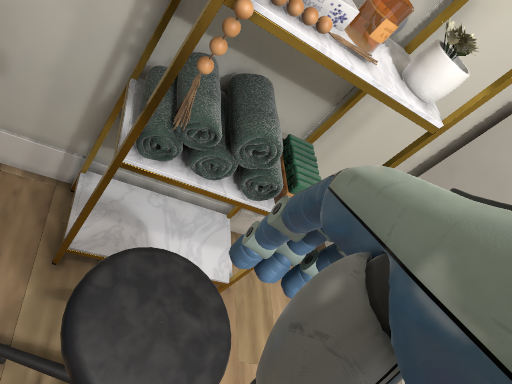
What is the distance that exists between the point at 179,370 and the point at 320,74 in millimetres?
854

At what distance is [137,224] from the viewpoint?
1354mm

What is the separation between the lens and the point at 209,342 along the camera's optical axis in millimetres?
784

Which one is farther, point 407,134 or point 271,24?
point 407,134

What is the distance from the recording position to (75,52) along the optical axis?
1039 mm

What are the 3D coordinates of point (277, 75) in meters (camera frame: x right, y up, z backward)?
(0.062, 0.334, -1.145)

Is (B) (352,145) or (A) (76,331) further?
(B) (352,145)

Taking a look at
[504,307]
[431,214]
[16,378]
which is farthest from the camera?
[16,378]

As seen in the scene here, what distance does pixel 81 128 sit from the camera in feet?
4.087

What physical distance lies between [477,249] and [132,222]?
4.480ft

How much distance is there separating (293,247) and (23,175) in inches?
55.91

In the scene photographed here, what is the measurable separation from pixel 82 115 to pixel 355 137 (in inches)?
34.74

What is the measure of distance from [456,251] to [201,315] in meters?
0.794

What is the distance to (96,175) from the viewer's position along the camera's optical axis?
4.474ft

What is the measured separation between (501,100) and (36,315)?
156.6 centimetres

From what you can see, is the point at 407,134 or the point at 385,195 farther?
the point at 407,134

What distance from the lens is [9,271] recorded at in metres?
1.161

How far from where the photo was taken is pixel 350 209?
3.82 inches

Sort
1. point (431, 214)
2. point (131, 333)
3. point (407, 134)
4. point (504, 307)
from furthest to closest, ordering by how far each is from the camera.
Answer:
point (407, 134) > point (131, 333) > point (431, 214) > point (504, 307)

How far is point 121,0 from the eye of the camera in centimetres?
94.2

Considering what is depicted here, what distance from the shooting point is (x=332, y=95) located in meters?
1.219

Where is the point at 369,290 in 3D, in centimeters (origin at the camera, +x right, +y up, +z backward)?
(2.1, -1.8, -7.5)

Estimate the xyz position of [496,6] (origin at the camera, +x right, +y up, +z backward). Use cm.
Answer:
(61.9, 47.7, -102.8)
